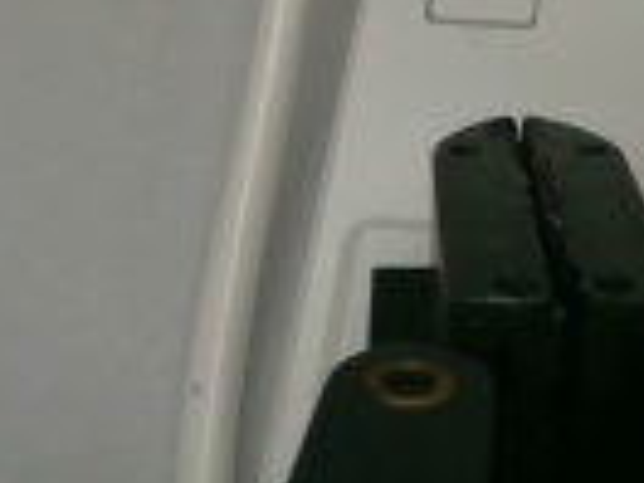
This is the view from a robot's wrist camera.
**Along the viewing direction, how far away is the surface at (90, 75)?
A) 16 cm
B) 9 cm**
A)

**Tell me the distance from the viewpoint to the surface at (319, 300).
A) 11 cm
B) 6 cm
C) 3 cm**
A)

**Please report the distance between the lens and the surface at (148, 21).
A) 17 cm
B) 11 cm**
A)

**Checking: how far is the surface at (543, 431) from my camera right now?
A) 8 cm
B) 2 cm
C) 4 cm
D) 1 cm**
A)

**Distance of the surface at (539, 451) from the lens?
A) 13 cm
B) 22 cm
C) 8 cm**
C)

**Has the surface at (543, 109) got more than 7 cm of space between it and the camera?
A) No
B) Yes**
B)

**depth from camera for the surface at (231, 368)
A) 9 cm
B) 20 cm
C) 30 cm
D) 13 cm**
D)

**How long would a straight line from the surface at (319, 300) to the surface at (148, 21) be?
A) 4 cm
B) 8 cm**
B)

